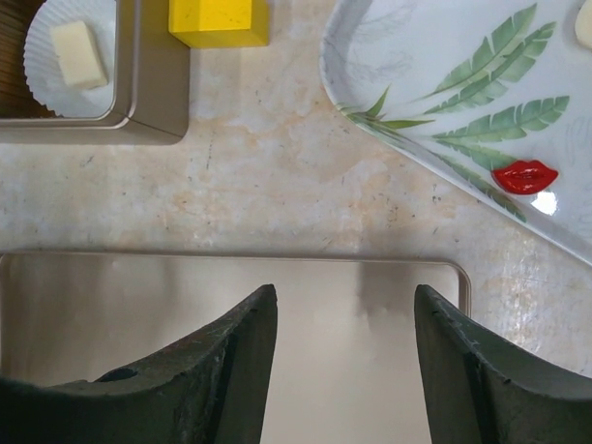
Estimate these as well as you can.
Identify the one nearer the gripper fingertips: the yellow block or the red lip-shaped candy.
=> The closer one is the red lip-shaped candy.
